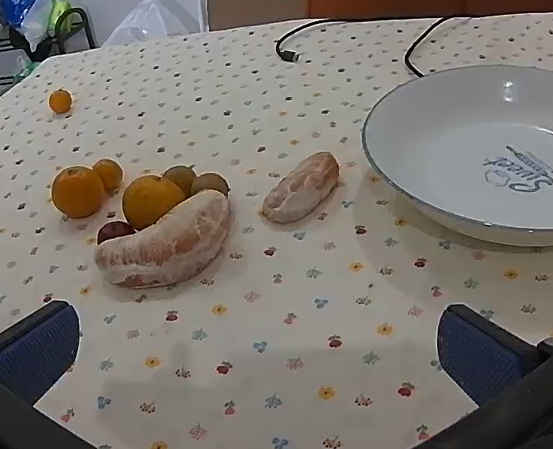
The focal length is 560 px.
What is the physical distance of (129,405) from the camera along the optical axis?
0.250m

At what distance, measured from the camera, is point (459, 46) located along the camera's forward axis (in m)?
0.524

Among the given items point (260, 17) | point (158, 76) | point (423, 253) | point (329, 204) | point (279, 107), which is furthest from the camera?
point (260, 17)

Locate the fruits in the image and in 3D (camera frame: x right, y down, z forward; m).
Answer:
(163,229), at (-0.064, 0.003, 0.318)

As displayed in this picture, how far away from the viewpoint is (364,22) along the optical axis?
0.607 m

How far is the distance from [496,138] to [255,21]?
1493 mm

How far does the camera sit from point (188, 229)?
31.4cm

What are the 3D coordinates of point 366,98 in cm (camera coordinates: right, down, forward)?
(7.7, -10.5, 46.4)

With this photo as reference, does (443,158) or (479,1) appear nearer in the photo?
(443,158)

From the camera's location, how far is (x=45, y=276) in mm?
336

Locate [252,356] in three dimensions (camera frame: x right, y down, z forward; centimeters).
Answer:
(-1.1, 6.5, 26.9)

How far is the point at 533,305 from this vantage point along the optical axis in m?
0.267

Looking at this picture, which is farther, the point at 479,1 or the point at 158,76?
the point at 479,1

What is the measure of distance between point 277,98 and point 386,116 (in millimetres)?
142

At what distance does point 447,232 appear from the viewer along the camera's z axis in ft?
1.053

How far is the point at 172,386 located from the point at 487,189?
0.221 meters

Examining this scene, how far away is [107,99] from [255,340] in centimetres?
36.2

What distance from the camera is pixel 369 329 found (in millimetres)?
273
